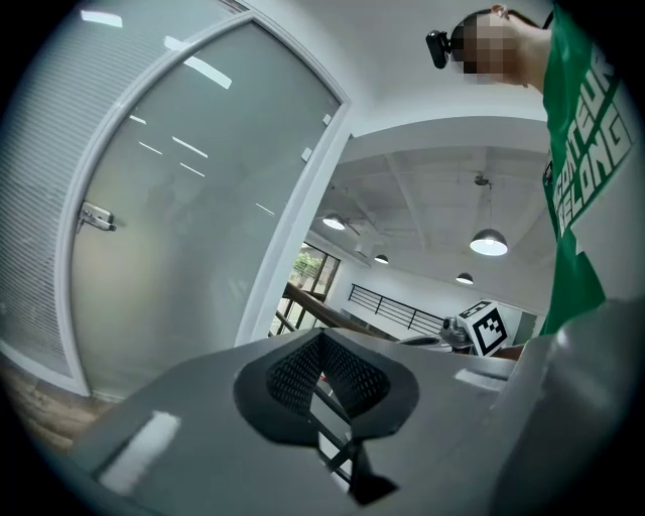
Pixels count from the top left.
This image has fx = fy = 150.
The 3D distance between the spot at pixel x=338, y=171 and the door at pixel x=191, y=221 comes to 3.32m.
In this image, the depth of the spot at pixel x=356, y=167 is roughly 2.90m.
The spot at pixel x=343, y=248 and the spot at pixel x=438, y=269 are 3.60m apart.
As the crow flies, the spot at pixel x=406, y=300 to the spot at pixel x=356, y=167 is 5.07m.
